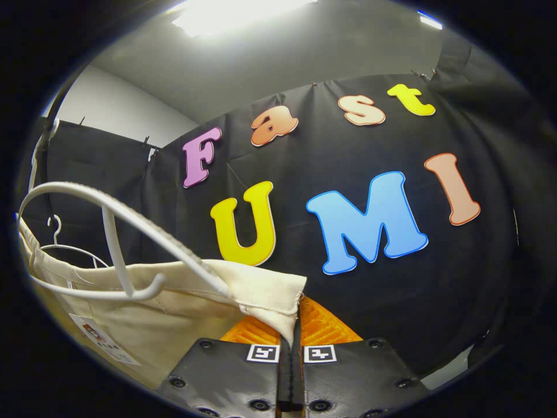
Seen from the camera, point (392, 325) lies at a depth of 373 mm.
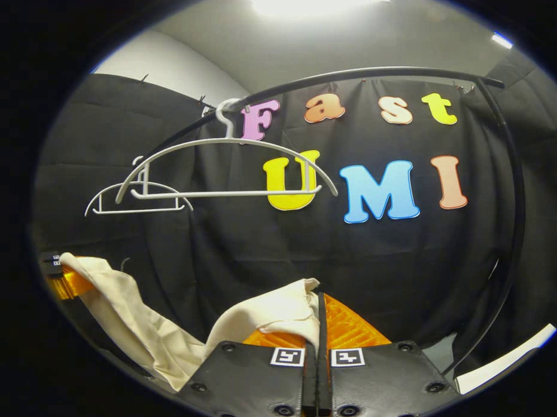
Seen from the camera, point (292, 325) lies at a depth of 88 mm.
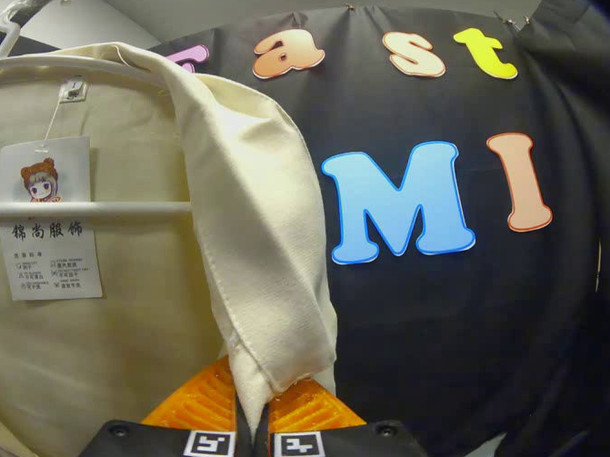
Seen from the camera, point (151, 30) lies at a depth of 1739 mm.
